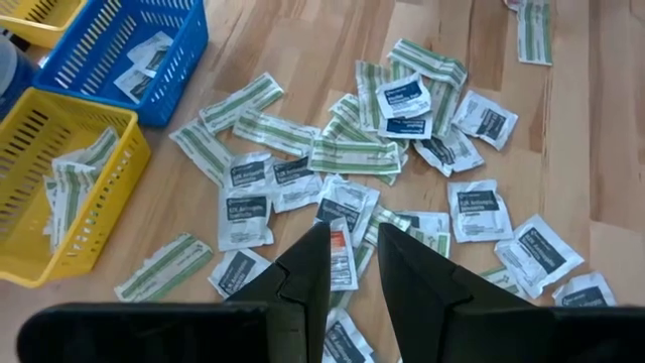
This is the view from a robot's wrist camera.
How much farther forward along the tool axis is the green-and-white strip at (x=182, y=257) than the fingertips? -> ~15.0 cm.
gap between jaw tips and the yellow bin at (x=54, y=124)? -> ~35.1 cm.
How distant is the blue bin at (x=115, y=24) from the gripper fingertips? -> ~39.5 cm.
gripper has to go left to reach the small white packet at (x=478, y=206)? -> No.
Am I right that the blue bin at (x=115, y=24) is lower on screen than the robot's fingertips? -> No.
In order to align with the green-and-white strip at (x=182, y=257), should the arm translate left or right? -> Left.
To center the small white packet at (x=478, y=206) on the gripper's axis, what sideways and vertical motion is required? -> Right: 12.9 cm, down: 6.4 cm.
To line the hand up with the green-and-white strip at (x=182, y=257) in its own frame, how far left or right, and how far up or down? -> Left: 13.6 cm, down: 10.3 cm.
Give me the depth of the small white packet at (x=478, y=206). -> ~29.5 cm.
